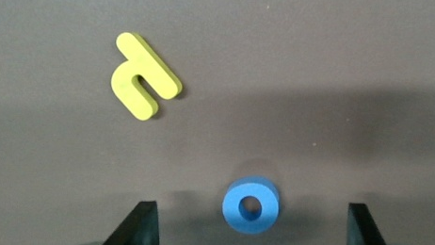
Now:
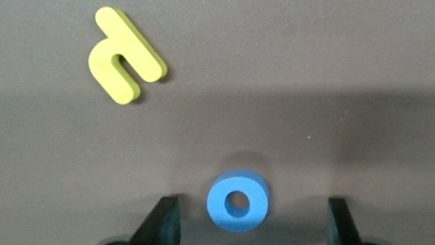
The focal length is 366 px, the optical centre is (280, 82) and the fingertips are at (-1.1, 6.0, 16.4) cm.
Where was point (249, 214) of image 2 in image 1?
[261, 216]
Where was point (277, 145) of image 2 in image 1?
[285, 152]
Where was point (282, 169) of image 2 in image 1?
[291, 173]
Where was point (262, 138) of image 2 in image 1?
[271, 146]
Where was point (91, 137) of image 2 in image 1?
[114, 150]
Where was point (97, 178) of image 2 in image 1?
[121, 187]
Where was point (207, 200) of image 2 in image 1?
[222, 205]
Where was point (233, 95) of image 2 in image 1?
[243, 108]
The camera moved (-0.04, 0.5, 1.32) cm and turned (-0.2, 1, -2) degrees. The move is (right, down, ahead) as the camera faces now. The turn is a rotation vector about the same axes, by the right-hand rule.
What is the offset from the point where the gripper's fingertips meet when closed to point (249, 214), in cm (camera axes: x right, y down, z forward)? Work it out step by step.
Match in image 1: (261, 216)
Lens distortion: small
With the camera's turn undone = (261, 216) rotated by (0.2, -1, 2) degrees = (250, 214)
Parallax in x = 250 - 249 = 1 px, too small to triangulate
Depth by eye ≈ 14.8 cm
Right of the camera = (x - centre x) · depth / focal length = (249 - 280) · 14.8 / 366 = -1.3 cm
Down from the camera = (y - centre y) · depth / focal length = (214 - 82) · 14.8 / 366 = 5.3 cm
Offset = (right, down, depth) - fingertips = (-1.3, 5.3, 14.8) - (-1.1, 6.0, 16.4) = (-0.2, -0.7, -1.6) cm
Is that point where the fingertips would close? yes
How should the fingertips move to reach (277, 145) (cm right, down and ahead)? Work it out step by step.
Match in image 1: (285, 152)
Lens distortion: small
With the camera's turn undone = (285, 152) rotated by (0.2, -1, 2) degrees = (276, 151)
Parallax in y = 151 - 145 = 6 px, too small to triangulate
Depth by eye ≈ 15.3 cm
Right of the camera = (x - centre x) · depth / focal length = (277 - 280) · 15.3 / 366 = -0.1 cm
Down from the camera = (y - centre y) · depth / focal length = (145 - 82) · 15.3 / 366 = 2.6 cm
Offset = (right, down, depth) - fingertips = (-0.1, 2.6, 15.3) - (-1.1, 6.0, 16.4) = (1.0, -3.4, -1.1) cm
Is that point where the fingertips would close? no
